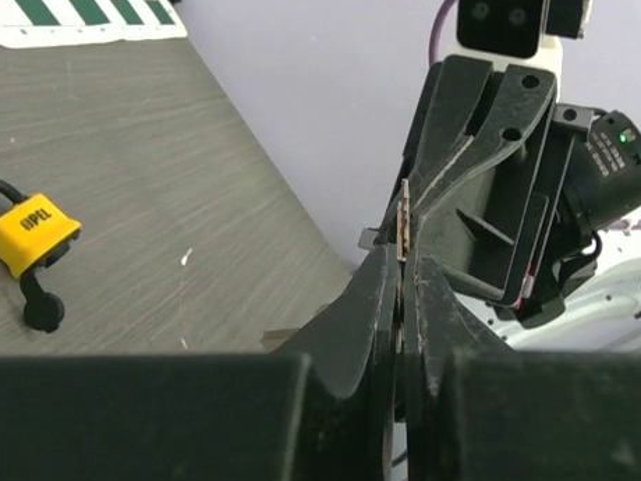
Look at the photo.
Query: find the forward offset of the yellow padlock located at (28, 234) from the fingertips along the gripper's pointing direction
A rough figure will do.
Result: 13 cm.
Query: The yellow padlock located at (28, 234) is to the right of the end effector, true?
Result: No.
